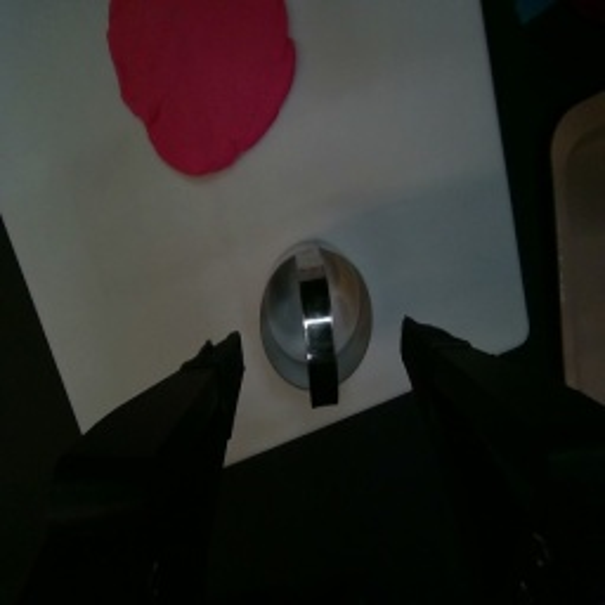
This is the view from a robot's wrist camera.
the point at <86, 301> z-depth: 21.7 cm
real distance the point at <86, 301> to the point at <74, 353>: 2.6 cm
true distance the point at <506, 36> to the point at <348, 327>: 15.1 cm
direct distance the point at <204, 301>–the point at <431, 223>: 13.9 cm
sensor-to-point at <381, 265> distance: 22.1 cm
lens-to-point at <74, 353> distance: 22.1 cm
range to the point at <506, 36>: 20.4 cm
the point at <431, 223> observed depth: 21.8 cm
